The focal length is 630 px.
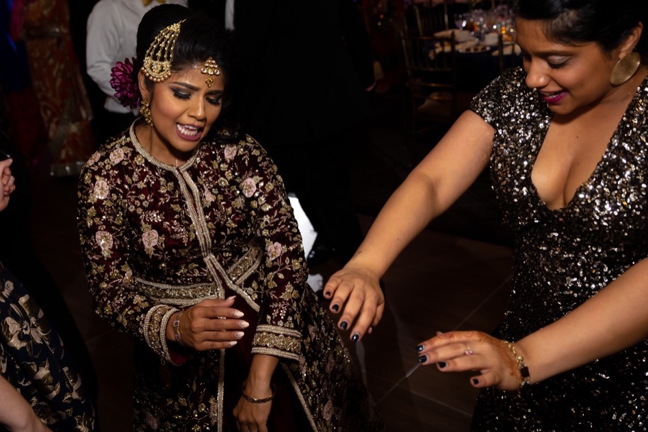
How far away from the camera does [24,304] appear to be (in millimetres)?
1504

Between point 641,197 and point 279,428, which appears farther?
point 279,428

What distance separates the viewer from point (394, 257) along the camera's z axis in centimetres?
133

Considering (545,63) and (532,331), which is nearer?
(545,63)

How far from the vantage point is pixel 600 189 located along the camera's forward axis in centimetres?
133

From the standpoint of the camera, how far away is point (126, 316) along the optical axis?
5.07 feet

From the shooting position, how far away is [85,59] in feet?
13.4

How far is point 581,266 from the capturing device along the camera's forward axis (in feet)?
4.67

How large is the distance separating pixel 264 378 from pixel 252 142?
63 cm

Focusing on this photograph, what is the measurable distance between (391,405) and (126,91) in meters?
1.57

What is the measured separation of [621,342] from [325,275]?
7.66ft

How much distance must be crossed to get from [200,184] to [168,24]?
422 millimetres

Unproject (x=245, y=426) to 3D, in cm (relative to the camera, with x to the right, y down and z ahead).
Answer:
(-20, 53, 162)

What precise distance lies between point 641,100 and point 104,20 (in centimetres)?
295

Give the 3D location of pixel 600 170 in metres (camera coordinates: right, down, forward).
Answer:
(0.55, -0.09, 1.34)

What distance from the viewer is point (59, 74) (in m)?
4.91

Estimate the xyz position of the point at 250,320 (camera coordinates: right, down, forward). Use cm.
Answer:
(-21, 29, 176)

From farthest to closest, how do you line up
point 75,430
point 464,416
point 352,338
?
point 464,416 > point 75,430 > point 352,338

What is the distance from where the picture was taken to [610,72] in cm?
130

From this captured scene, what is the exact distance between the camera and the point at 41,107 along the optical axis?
16.4 ft

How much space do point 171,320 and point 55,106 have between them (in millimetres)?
4146

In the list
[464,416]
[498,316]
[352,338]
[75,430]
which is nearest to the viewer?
[352,338]

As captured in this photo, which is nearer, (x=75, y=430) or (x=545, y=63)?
(x=545, y=63)
